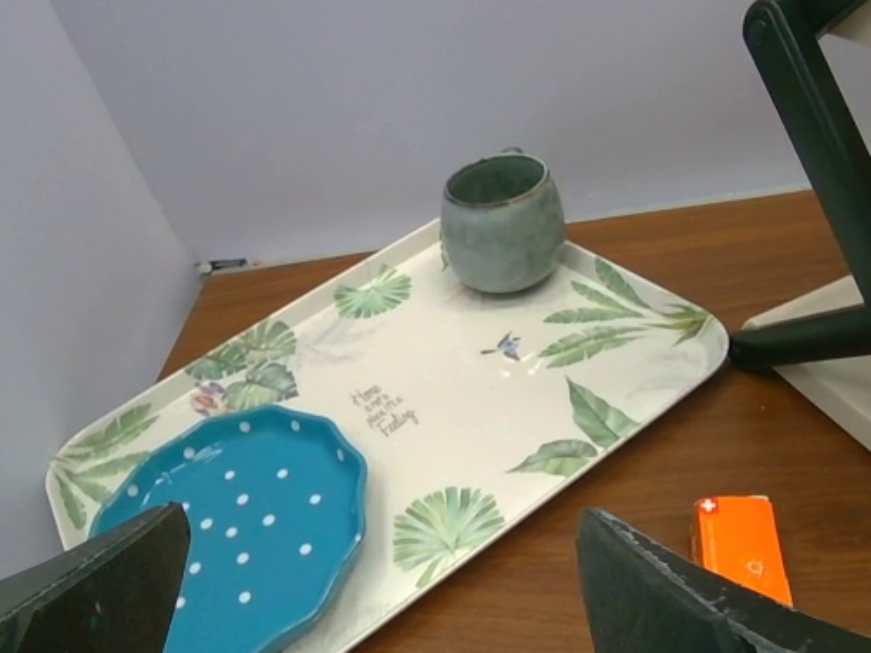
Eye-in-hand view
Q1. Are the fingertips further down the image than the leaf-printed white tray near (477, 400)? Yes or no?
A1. Yes.

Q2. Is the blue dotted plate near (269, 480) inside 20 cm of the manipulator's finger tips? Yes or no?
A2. No.

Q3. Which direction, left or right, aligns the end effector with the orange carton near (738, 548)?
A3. Right.

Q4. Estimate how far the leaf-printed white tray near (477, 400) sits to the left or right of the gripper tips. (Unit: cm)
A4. Right by 5.2 cm.

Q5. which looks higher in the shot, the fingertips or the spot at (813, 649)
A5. The fingertips.

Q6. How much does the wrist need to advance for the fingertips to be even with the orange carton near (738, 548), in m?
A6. 0.089 m.

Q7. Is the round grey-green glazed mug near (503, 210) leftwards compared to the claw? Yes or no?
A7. No.

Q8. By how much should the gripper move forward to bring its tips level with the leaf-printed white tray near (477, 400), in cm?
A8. 24.3 cm.

